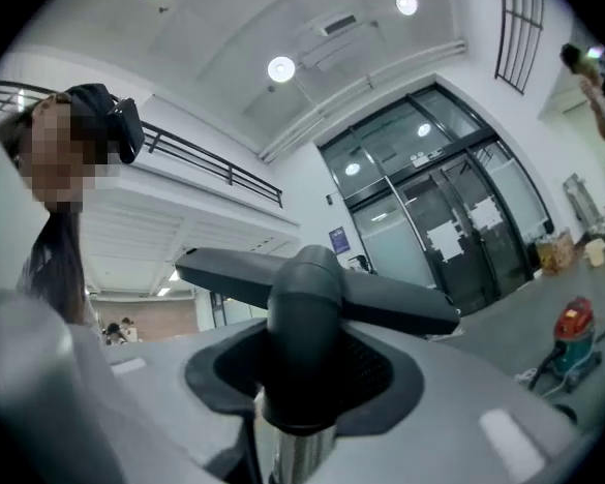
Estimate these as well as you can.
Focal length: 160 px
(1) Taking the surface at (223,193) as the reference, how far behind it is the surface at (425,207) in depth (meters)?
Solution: 0.37 m
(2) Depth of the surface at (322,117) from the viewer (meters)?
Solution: 2.60 m
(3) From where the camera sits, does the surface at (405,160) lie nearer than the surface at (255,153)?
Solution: yes
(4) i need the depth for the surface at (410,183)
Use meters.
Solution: 2.20 m
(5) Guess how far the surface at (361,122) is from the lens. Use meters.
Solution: 2.72 m
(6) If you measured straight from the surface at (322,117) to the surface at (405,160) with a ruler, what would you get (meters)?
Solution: 1.83 m
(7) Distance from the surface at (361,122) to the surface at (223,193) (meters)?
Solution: 3.15 m
